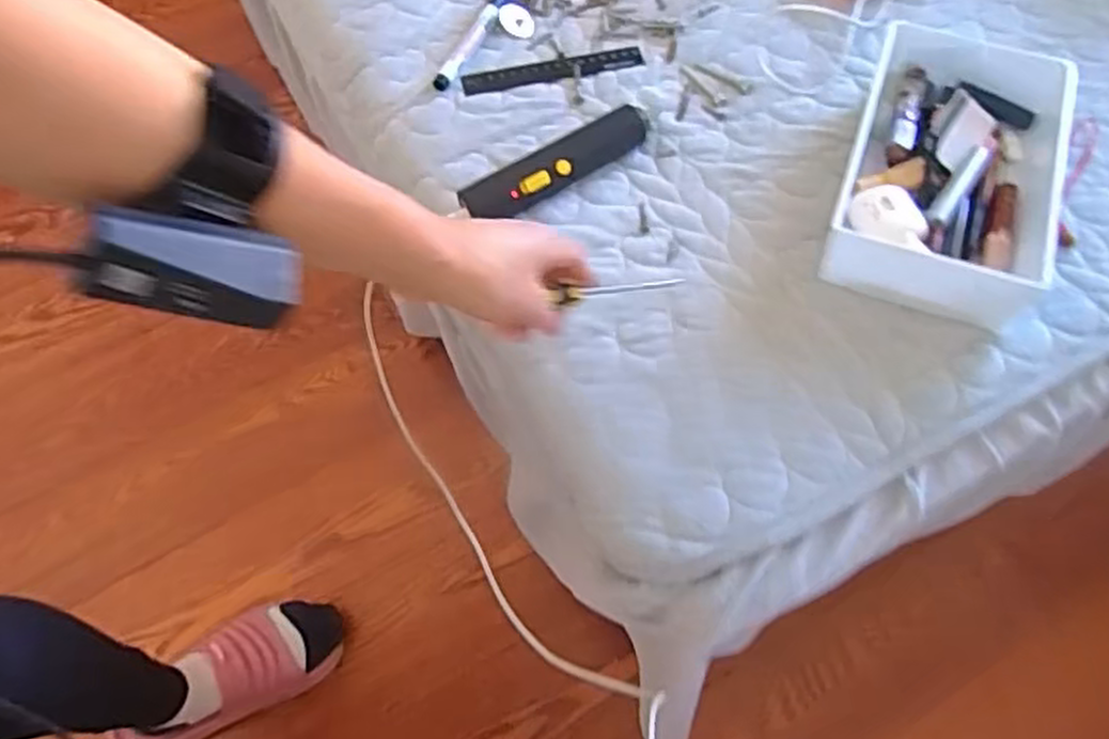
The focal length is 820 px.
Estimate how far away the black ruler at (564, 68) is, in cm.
70.2
